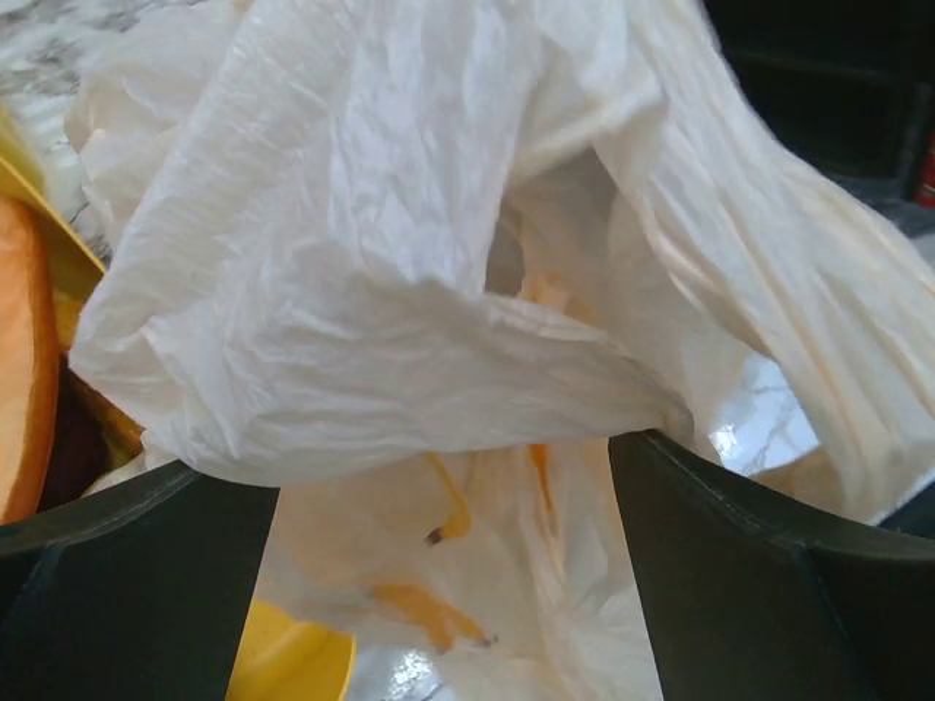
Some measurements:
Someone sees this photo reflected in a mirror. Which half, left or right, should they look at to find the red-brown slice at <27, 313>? right
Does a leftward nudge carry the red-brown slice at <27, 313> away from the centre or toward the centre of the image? away from the centre
